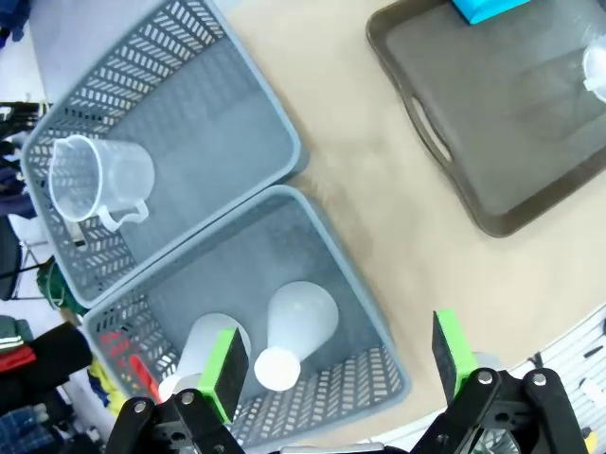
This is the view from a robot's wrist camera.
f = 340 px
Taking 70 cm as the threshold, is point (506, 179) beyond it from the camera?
no
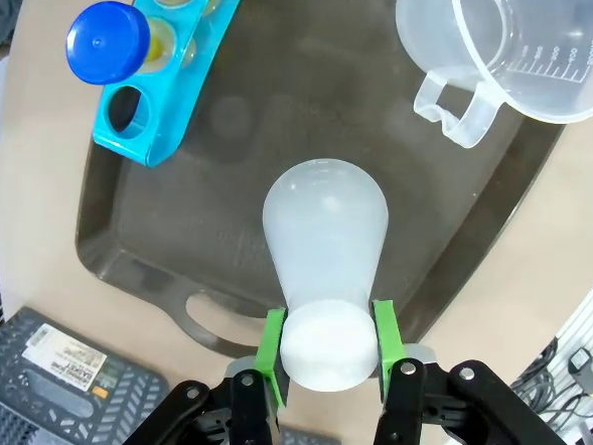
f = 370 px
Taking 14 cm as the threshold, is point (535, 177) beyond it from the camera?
yes
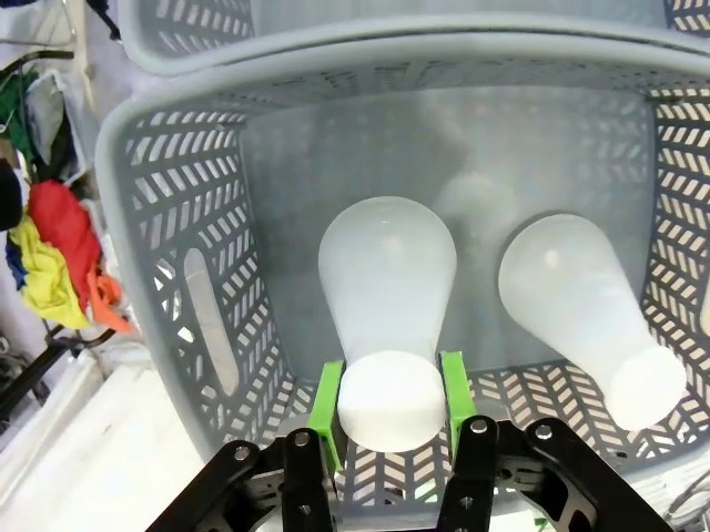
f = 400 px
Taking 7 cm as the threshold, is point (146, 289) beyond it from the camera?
yes
